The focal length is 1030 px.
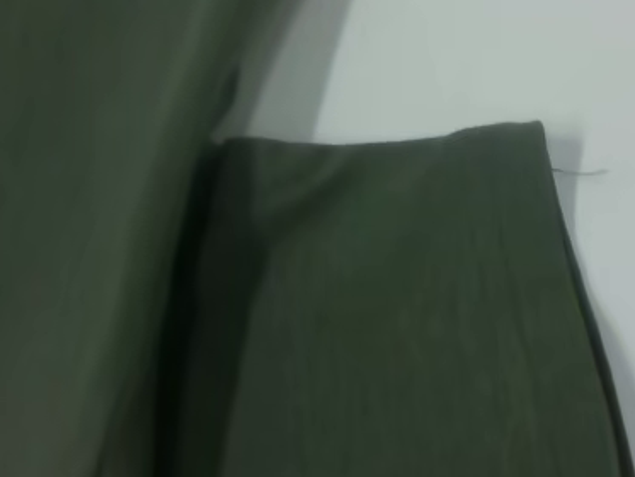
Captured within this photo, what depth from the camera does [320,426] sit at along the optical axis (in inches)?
8.72

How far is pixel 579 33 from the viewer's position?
0.257m

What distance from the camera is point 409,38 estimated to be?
26.5 centimetres

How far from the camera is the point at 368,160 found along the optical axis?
0.248 m

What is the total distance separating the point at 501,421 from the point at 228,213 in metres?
0.082

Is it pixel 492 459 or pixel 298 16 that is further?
pixel 298 16

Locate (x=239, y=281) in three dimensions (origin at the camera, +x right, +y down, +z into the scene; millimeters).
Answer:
(-18, 10, 241)

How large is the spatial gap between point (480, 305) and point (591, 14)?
0.279 ft

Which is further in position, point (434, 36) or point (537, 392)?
point (434, 36)

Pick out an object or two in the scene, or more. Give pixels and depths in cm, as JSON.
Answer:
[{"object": "sleeve", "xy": [406, 394], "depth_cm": 22.3}]

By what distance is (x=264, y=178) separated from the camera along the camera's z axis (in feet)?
0.816

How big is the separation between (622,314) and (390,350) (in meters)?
0.052

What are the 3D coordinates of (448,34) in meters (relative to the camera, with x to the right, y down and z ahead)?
(0.034, -0.052, 0.264)

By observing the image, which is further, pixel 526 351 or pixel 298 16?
pixel 298 16

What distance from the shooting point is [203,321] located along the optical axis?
23.8 cm

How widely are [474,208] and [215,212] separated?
0.062m

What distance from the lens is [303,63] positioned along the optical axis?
10.50 inches

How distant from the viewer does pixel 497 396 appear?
21.8 cm
